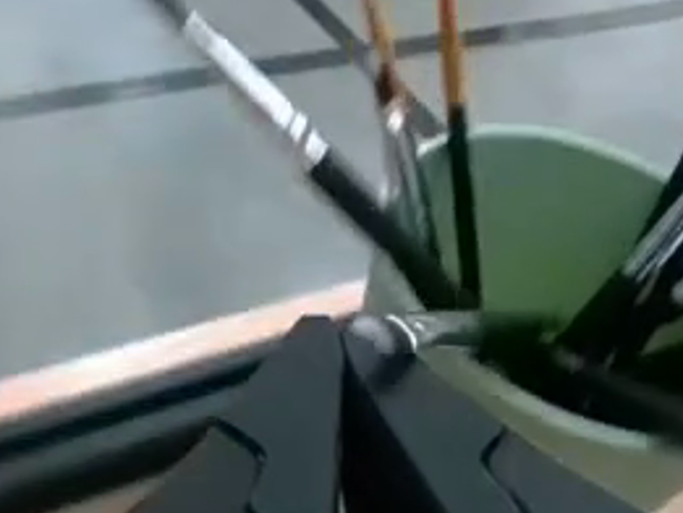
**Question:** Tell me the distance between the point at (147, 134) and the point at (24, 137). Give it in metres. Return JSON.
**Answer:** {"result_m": 0.23}

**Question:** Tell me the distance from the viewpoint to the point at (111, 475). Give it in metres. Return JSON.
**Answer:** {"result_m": 0.22}

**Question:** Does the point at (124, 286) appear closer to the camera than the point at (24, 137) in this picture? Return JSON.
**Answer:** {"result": true}

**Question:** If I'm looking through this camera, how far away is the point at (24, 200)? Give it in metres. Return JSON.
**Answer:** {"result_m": 1.43}

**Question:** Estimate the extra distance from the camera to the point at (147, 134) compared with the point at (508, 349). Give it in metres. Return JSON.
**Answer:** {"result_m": 1.46}

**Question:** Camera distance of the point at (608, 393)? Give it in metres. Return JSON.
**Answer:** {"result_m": 0.15}

